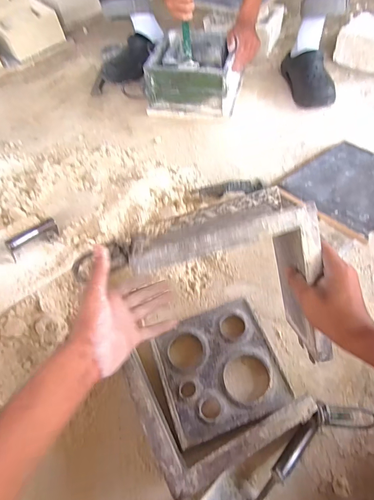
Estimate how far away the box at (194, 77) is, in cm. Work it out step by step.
Edges: (143, 74), (241, 74)
Physical size ≈ 27.8 cm
Size in the image = 241 − 143 = 98 px
Focal length ≈ 340 px
Depth = focal length × physical size / size in the image = 340 × 27.8 / 98 = 96.4 cm
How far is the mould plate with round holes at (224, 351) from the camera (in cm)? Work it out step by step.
Edges: (164, 394), (272, 349)
Physical size ≈ 20.6 cm
Size in the image = √((272 − 164)² + (394 − 349)²) = 117 px
Depth = focal length × physical size / size in the image = 340 × 20.6 / 117 = 59.9 cm
